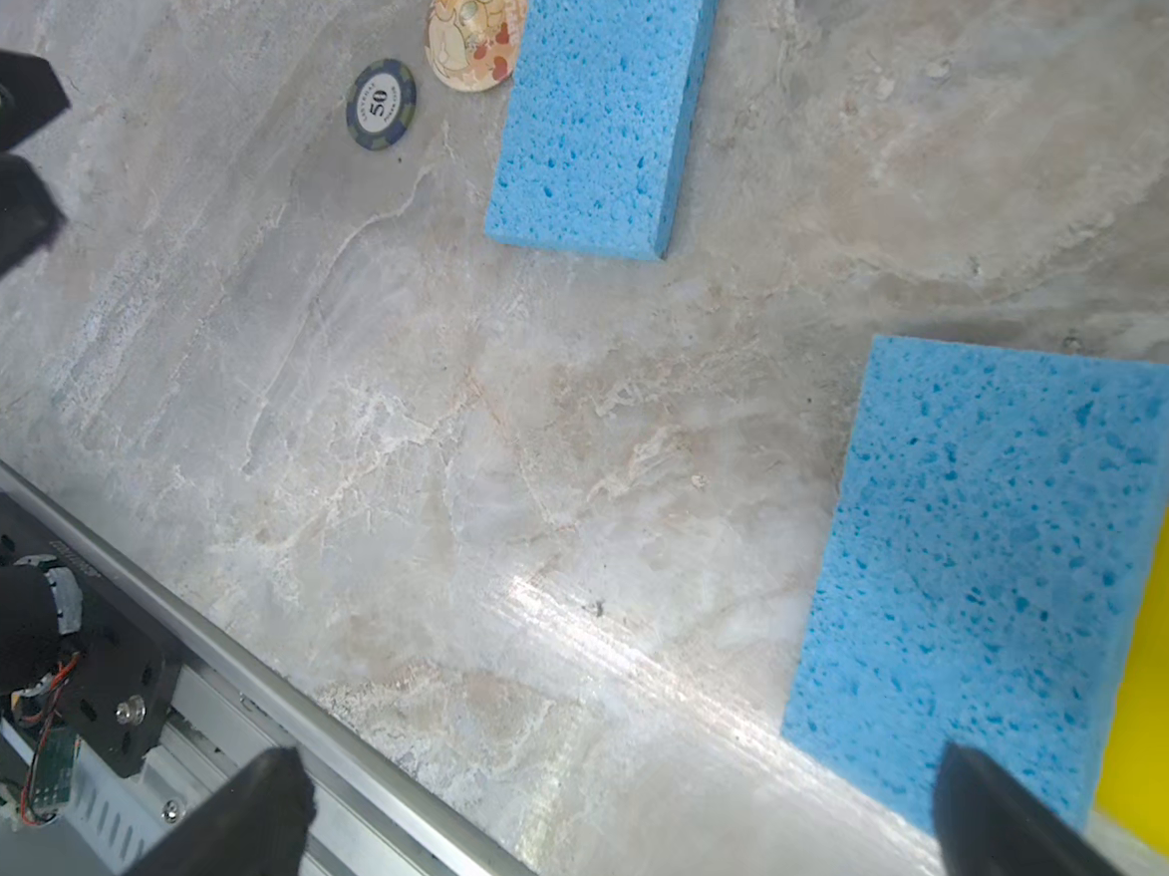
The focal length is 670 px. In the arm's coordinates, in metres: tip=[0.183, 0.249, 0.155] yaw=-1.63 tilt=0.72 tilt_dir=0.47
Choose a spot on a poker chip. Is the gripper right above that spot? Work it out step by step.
Poker chip: at (382, 102)
Where the gripper would land: (787, 618)
Gap right in the image ≈ -0.175 m
Gap up in the image ≈ 0.210 m
Image right, in the arm's axes = (cos(yaw), sin(yaw)) = (cos(-1.63), sin(-1.63)) = (-0.059, -0.998)
Image up, in the arm's axes = (-sin(yaw), cos(yaw)) = (0.998, -0.059)
Move = gap right × image right + gap up × image up = -0.175 × (-0.059, -0.998) + 0.210 × (0.998, -0.059) = (0.220, 0.162) m
Goal = tip + move = (0.183, 0.249) + (0.220, 0.162) = (0.403, 0.411) m
Distance to move = √(0.220² + 0.162²) = 0.273 m
Lined up (within 0.02 m)? 0.273 ≥ 0.02, so no
